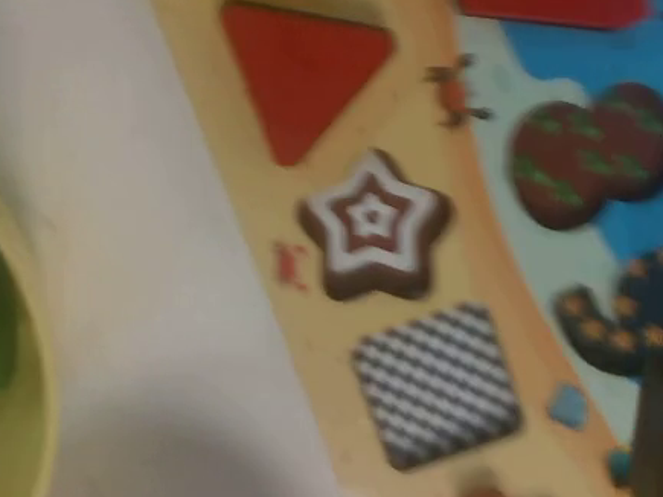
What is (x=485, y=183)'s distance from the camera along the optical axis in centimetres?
21.9

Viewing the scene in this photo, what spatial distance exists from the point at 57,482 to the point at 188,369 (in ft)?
0.14

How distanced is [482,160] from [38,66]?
0.346 feet

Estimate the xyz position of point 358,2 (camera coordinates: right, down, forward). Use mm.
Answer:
(6, -57, 212)

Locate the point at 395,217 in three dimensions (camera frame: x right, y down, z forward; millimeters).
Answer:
(15, -7, 219)

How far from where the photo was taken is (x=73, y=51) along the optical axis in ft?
0.70

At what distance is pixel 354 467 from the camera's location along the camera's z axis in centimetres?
22.8

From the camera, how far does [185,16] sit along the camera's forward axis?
0.690 feet

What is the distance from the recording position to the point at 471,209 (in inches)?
8.67

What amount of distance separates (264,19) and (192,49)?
0.02 metres

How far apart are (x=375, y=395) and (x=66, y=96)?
102 mm

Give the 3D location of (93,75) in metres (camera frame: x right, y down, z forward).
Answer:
(-0.055, -0.040, 0.215)

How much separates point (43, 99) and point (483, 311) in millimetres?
115

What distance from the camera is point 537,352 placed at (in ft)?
0.74

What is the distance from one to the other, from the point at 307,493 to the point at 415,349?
0.151 feet

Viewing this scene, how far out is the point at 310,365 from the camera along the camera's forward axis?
225mm

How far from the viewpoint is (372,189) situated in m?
0.22

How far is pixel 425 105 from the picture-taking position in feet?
0.71
